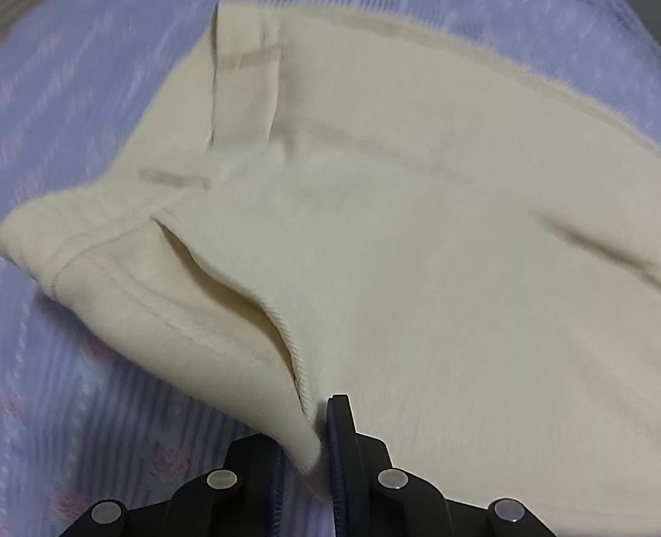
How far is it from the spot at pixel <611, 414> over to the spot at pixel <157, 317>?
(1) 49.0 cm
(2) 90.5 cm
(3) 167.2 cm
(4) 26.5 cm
4
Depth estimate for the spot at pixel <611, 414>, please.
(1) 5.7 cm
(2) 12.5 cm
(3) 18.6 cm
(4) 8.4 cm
3
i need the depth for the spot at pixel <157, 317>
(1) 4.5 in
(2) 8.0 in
1
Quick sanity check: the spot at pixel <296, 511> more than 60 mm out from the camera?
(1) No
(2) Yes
2
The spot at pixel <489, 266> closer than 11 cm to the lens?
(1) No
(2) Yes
1
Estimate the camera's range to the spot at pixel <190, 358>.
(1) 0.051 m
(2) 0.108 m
2
